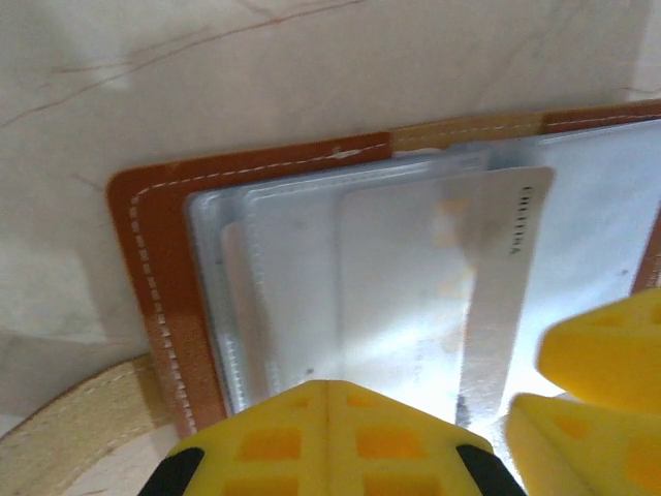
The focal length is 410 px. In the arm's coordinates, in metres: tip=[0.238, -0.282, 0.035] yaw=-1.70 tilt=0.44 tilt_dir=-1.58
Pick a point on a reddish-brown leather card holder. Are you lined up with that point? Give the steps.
Reddish-brown leather card holder: at (155, 270)
Going straight down, the gripper lands at: (311, 377)
Gap right in the image ≈ -0.031 m
Gap up in the image ≈ 0.033 m
Image right, in the arm's axes = (cos(yaw), sin(yaw)) = (cos(-1.70), sin(-1.70)) = (-0.129, -0.992)
Image up, in the arm's axes = (-sin(yaw), cos(yaw)) = (0.992, -0.129)
Move = gap right * image right + gap up * image up = -0.031 * (-0.129, -0.992) + 0.033 * (0.992, -0.129) = (0.037, 0.026) m
Goal = tip + move = (0.238, -0.282) + (0.037, 0.026) = (0.275, -0.256) m
Length of the move = sqrt(0.037^2 + 0.026^2) = 0.045 m
Lined up (within 0.02 m)? 0.045 >= 0.02, so no
